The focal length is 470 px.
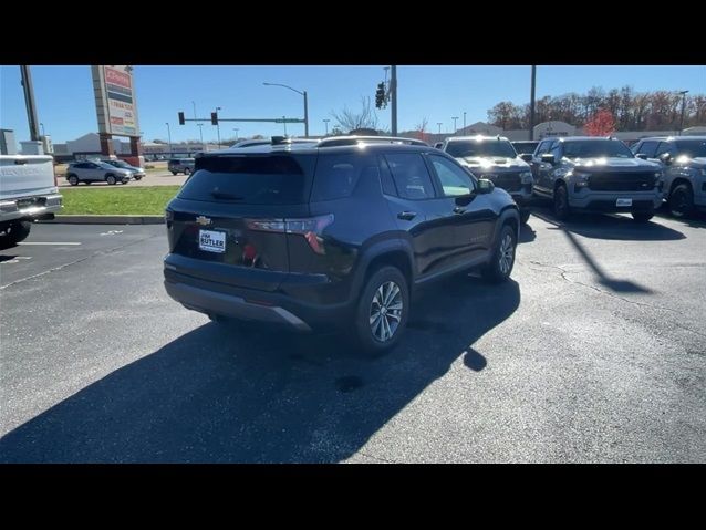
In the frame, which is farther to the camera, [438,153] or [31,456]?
[438,153]

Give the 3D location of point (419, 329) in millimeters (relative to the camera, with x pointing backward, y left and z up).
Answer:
(-4704, -677, -648)

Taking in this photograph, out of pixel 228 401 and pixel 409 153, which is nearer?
pixel 228 401

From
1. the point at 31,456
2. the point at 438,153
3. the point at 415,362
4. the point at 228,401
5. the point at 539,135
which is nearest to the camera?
the point at 31,456

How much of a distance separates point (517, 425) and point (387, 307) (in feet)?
4.89

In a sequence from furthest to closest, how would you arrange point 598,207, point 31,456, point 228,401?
1. point 598,207
2. point 228,401
3. point 31,456

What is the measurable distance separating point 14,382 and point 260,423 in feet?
7.06

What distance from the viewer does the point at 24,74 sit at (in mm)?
15688

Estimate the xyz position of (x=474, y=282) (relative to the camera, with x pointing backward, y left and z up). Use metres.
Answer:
(-6.29, -1.64, -0.24)

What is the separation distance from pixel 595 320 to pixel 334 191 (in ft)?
10.4

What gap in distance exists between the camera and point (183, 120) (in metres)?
39.2

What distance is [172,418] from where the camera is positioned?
3.14 meters

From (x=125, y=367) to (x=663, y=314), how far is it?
5335 mm

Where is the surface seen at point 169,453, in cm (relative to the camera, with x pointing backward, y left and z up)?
(-277, 109, -112)

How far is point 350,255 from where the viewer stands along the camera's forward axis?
3598 mm

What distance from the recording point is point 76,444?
2.88m

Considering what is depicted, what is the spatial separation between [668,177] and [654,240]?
4.08 m

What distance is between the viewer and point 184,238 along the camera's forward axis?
389 centimetres

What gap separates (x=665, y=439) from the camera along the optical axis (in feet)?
9.33

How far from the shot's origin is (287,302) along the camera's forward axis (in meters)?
3.39

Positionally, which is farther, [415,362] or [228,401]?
[415,362]

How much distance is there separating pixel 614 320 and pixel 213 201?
4.14m

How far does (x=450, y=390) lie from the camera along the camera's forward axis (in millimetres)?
3493
